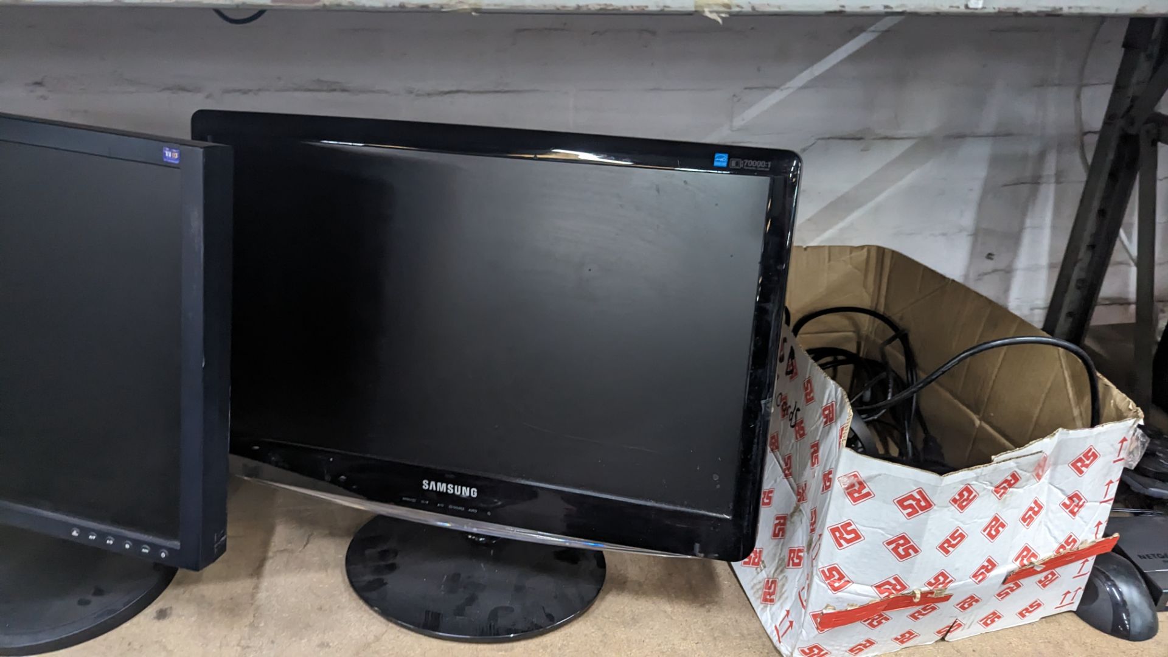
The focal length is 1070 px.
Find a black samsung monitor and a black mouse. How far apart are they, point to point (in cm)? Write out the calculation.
Black samsung monitor: pixel (511, 322), depth ≈ 82.2 cm
Black mouse: pixel (1118, 600), depth ≈ 89.9 cm
Difference across the image ≈ 55.7 cm
Depth difference = 89.9 − 82.2 = 7.7 cm
Total distance = √(difference across the image² + depth difference²) = √(55.7² + 7.7²) = 56.2 cm
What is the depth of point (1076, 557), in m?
0.877
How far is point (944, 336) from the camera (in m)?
1.020
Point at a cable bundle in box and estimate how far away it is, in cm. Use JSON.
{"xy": [898, 390], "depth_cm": 102.9}
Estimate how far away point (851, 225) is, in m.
1.187
